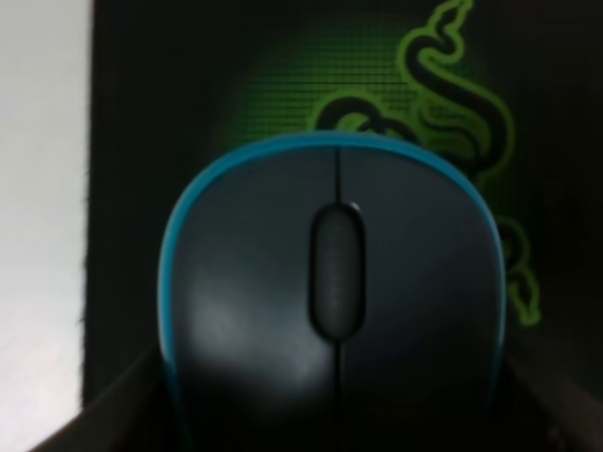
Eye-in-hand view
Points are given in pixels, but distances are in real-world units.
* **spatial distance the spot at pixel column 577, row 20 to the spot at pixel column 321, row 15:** 12 cm
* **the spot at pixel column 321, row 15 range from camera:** 26 cm
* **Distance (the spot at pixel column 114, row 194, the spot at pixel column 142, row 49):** 7 cm
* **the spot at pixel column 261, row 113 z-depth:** 26 cm
